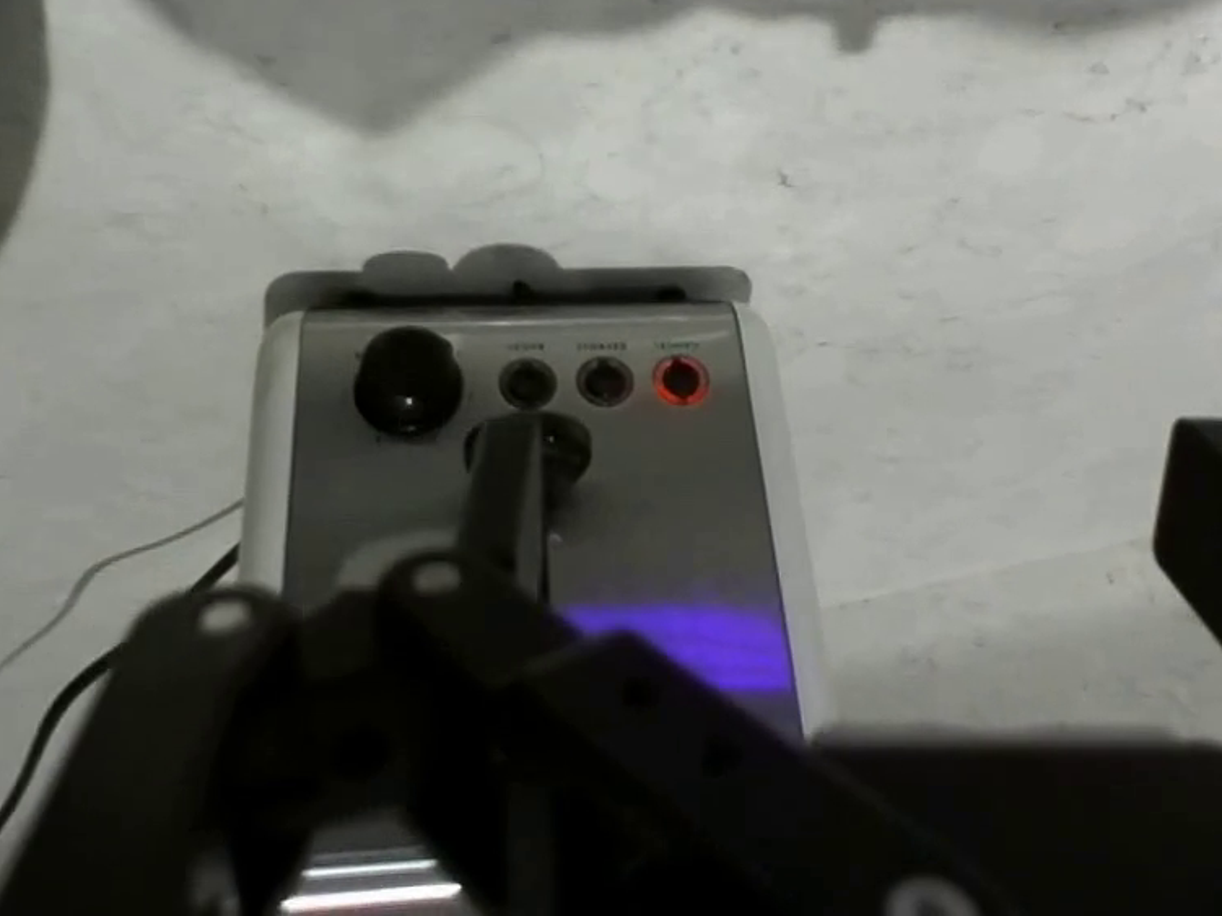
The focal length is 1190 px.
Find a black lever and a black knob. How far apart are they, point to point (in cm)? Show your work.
Black lever: at (567, 448), depth: about 32.7 cm
Black knob: at (409, 381), depth: about 32.5 cm
Offset across the image: about 4.7 cm
Depth offset = 32.7 - 32.5 = 0.2 cm
Straight-line distance = sqrt(offset across the image^2 + depth offset^2) = sqrt(4.7^2 + 0.2^2) = 4.7 cm
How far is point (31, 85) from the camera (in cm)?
29.6
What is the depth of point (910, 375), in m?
0.462
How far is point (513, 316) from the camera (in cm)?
36.2
